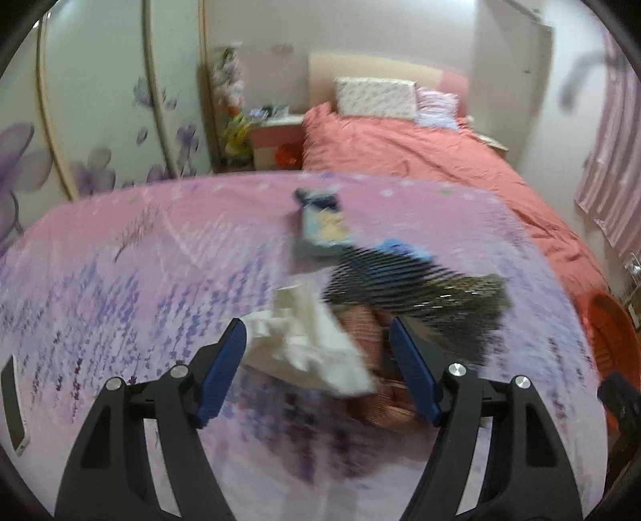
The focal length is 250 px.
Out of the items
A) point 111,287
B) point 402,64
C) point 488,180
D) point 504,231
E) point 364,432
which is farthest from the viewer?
point 402,64

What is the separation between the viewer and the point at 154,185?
38.2 cm

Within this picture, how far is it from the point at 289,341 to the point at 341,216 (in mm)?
170

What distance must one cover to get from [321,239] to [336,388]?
153 mm

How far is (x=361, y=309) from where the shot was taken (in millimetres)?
158

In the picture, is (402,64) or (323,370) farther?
(402,64)

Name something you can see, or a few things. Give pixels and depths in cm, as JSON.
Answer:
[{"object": "snack wrappers", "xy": [322, 228], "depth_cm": 24.6}, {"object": "worktop", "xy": [119, 280], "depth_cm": 21.8}]

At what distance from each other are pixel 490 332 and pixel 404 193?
23.5 cm

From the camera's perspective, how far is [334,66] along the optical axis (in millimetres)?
1494

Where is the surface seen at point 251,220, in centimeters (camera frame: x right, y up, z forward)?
(-8.3, 5.0, 29.2)

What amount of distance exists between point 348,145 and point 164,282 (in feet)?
3.84

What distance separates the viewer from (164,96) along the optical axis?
997mm

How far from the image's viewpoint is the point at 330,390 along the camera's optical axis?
4.31 inches

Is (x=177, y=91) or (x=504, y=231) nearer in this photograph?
(x=504, y=231)

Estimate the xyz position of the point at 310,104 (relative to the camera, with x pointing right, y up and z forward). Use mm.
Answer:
(-68, 1262, 1704)

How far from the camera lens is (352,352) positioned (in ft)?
0.40

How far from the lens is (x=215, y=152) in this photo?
194.8cm

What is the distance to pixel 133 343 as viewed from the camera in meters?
0.17
